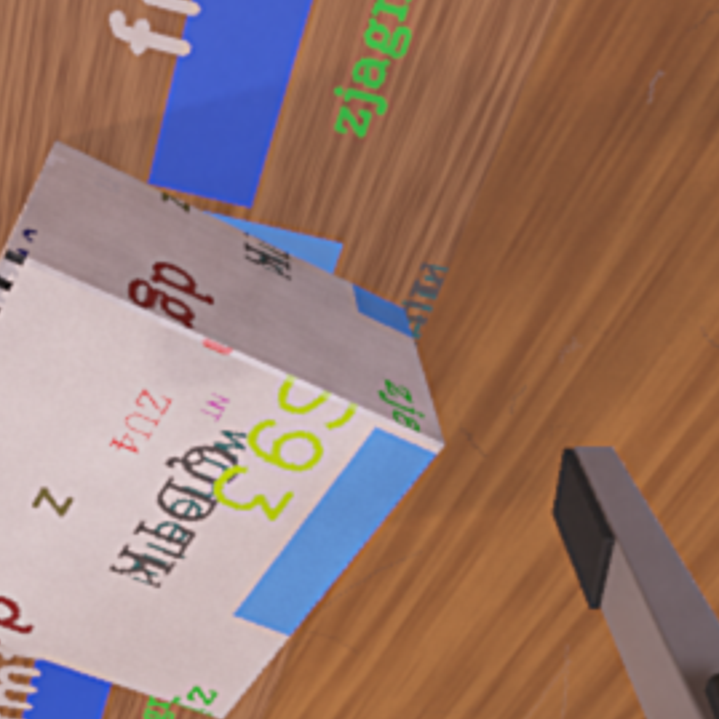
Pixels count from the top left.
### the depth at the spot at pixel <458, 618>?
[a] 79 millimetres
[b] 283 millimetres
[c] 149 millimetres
b

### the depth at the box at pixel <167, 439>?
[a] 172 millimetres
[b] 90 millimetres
a

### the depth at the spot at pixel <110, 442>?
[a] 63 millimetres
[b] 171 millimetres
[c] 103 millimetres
b

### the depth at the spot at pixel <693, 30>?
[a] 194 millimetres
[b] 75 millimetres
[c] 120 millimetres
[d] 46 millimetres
a

